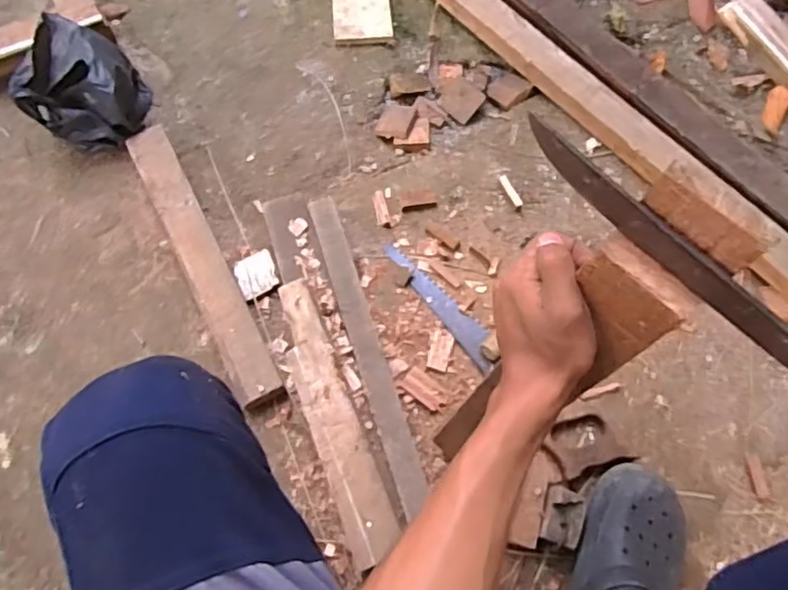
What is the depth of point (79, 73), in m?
0.895
